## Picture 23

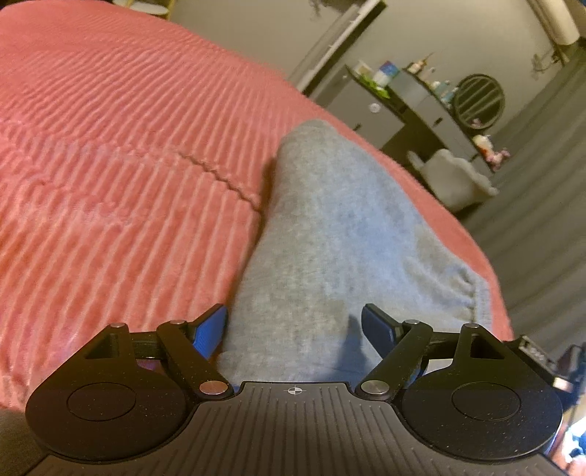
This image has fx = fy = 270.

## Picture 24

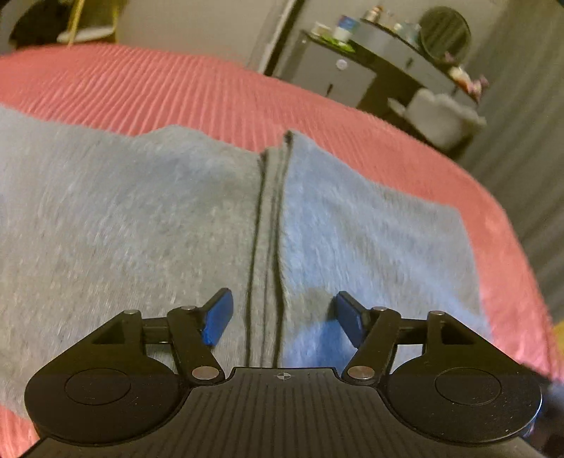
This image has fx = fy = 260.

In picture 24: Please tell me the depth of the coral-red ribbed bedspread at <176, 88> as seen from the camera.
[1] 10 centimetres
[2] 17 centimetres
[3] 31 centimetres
3

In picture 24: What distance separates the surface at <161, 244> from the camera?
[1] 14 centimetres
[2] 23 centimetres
1

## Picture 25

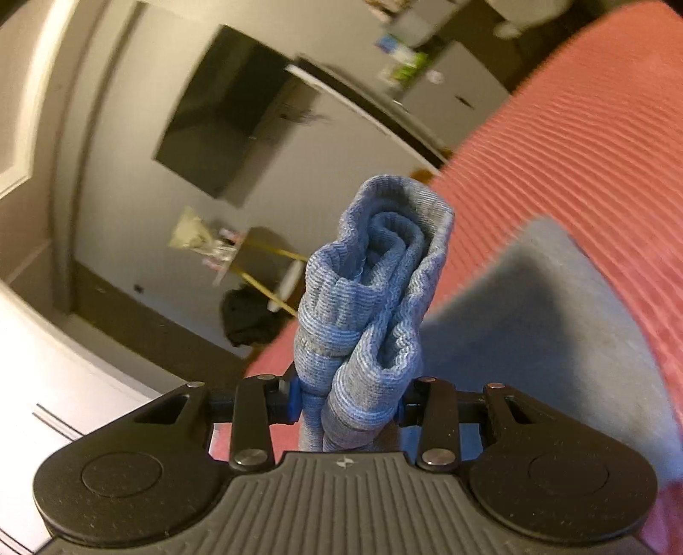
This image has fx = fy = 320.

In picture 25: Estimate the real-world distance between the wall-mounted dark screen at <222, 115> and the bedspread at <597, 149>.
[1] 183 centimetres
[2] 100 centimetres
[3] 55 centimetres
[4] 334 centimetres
1

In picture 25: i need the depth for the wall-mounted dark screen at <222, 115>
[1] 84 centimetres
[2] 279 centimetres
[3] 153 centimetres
3

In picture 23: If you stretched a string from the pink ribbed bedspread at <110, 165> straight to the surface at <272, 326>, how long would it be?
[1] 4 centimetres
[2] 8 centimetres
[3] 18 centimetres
3

